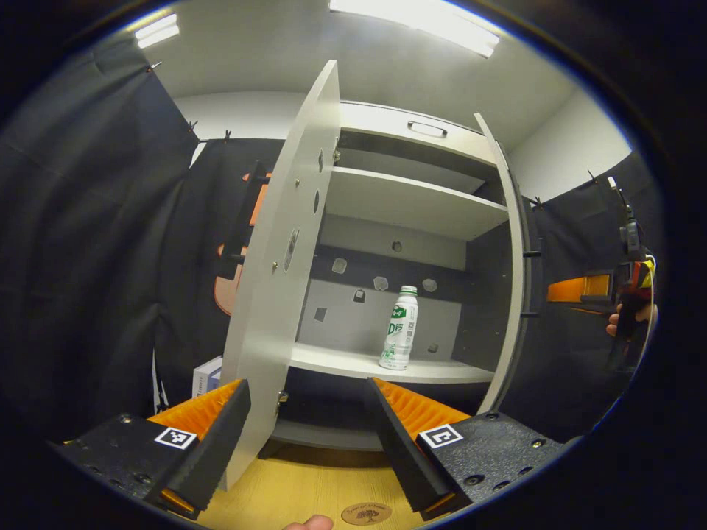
- which of the point at 426,125 and the bottle at 400,328 does the camera see from farther away
Answer in JSON.
- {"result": "point at 426,125"}
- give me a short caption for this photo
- gripper facing an open cabinet with a bottle
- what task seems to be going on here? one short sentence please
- the gripper seems to be either picking up or putting away a bottle in an open cabinet.
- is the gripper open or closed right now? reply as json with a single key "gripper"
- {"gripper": "open"}
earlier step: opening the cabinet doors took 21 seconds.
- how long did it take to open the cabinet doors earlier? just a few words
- 21 seconds
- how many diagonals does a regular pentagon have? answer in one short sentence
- a regular pentagon has five diagonals.
